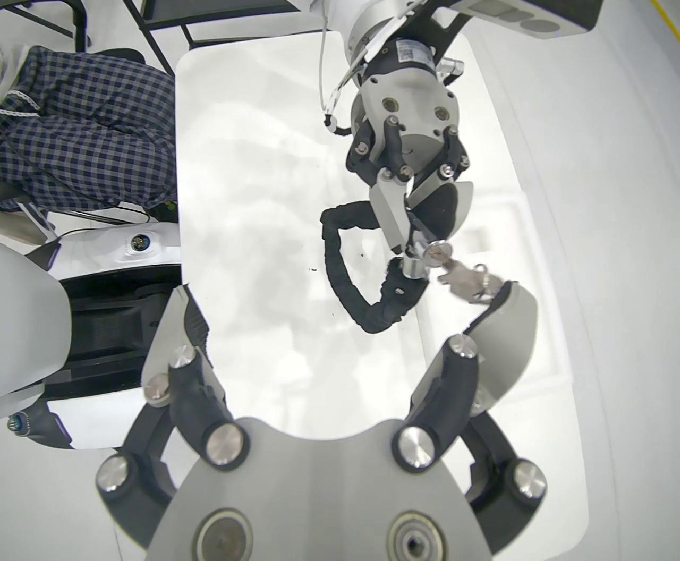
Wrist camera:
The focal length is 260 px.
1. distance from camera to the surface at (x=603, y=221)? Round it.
114 cm.
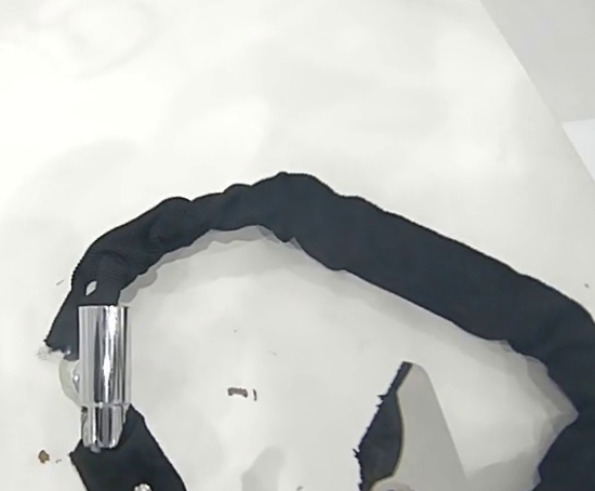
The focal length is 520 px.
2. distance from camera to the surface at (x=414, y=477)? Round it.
10 cm.
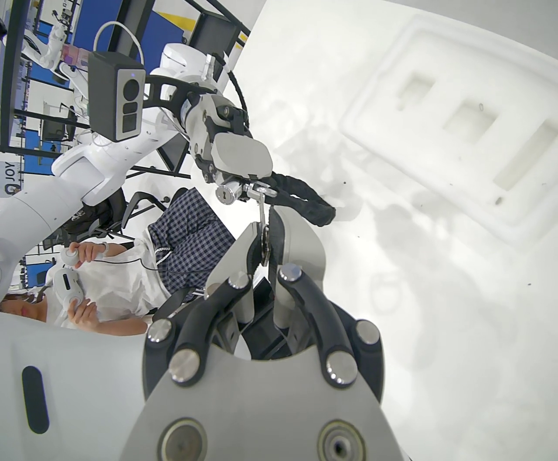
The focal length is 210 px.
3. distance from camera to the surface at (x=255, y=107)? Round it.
53 cm.
